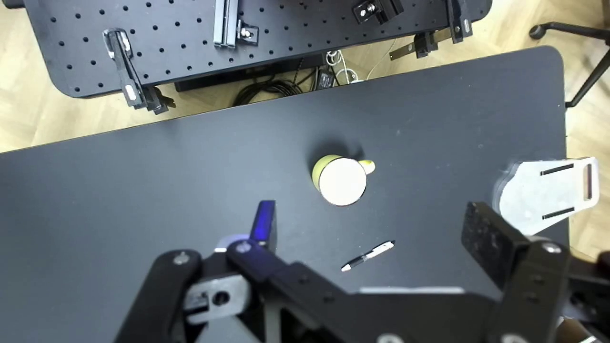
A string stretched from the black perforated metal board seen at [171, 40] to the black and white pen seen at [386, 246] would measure 23.6 in.
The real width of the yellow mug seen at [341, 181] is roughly 4.2 in.
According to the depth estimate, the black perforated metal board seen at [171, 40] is 19.6 in from the camera.
